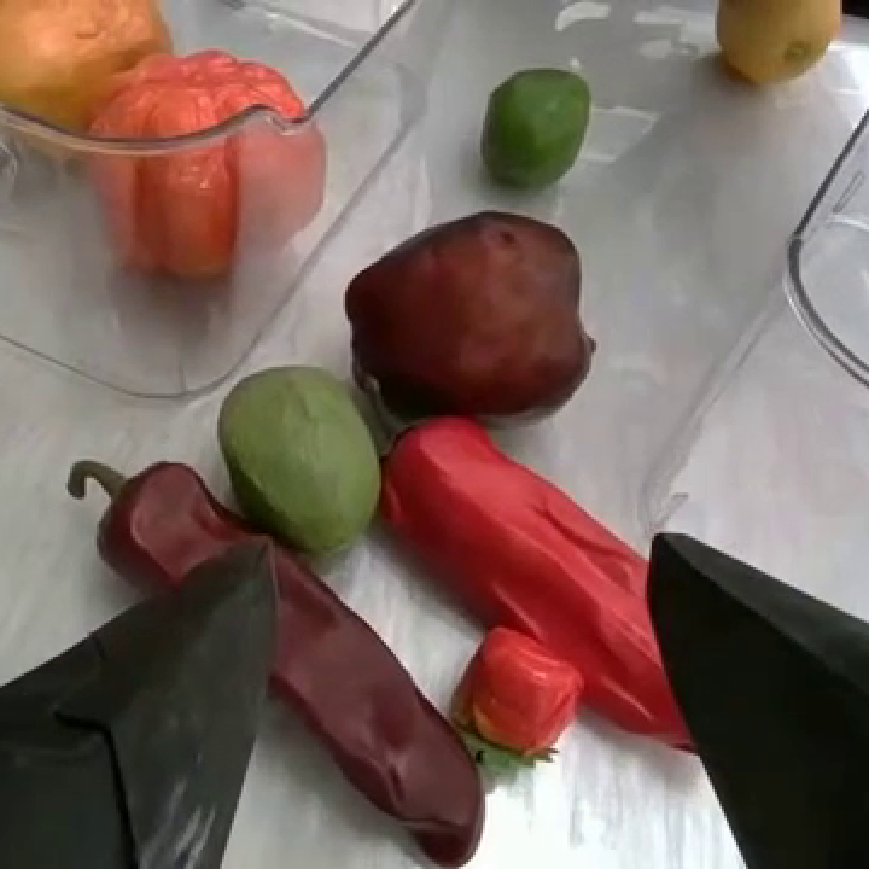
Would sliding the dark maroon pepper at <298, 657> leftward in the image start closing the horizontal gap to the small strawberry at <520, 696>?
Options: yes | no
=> no
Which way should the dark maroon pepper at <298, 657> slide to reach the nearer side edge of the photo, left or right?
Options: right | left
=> left
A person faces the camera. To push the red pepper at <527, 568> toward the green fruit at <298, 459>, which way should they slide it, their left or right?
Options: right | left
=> right
